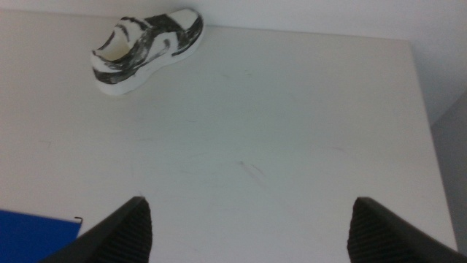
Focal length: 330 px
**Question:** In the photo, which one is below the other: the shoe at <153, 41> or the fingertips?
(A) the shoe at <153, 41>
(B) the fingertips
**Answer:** B

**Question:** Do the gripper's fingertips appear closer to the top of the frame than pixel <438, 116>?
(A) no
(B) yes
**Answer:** A

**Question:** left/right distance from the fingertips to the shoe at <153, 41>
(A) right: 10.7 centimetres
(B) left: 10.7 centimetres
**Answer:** B

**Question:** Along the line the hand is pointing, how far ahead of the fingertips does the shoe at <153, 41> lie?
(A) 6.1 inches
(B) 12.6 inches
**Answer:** B

